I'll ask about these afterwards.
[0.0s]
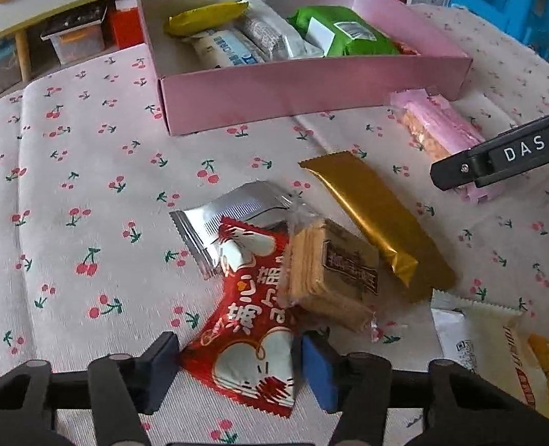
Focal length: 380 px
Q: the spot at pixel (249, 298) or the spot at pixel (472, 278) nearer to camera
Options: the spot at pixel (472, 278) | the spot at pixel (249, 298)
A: the spot at pixel (249, 298)
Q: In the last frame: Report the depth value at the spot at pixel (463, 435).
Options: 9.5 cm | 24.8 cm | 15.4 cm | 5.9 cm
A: 5.9 cm
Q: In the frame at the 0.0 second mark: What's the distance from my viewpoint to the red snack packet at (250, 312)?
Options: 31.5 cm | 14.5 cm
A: 14.5 cm
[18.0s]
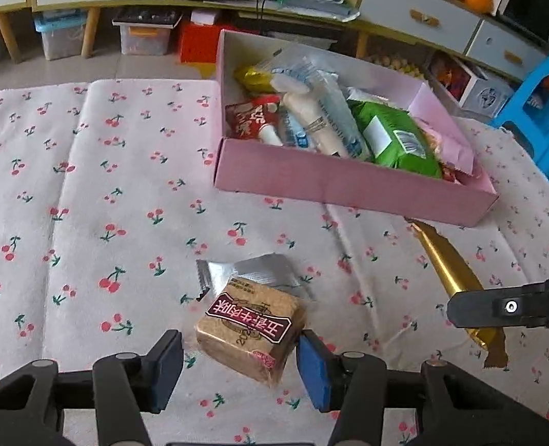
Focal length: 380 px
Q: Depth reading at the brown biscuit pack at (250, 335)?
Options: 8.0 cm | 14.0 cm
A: 14.0 cm
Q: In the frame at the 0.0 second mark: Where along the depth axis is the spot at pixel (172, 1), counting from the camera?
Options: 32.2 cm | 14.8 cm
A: 32.2 cm
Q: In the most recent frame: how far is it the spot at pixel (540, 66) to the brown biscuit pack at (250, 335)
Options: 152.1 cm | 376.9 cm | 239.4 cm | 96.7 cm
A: 152.1 cm
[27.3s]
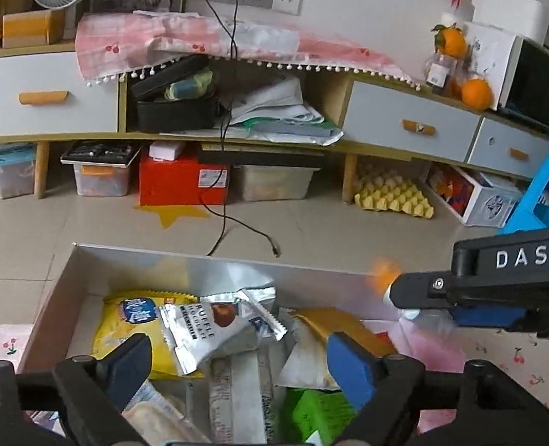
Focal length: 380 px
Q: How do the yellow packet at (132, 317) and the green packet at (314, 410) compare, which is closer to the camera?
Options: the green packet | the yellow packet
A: the green packet
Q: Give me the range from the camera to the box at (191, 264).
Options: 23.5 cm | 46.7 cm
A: 23.5 cm
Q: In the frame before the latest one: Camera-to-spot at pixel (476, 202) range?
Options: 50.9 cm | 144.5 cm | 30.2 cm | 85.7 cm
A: 30.2 cm
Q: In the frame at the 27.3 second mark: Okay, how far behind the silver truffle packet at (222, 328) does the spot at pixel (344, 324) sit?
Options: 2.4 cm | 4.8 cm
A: 4.8 cm
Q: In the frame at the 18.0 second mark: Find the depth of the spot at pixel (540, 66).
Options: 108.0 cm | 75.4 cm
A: 108.0 cm
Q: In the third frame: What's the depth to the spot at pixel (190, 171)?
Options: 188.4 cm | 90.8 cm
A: 90.8 cm
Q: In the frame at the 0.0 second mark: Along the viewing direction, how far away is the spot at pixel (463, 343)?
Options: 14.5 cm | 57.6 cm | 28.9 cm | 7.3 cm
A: 14.5 cm
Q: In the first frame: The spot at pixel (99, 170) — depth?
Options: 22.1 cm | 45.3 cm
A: 22.1 cm
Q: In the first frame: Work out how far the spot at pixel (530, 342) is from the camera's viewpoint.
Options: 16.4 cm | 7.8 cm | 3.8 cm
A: 16.4 cm
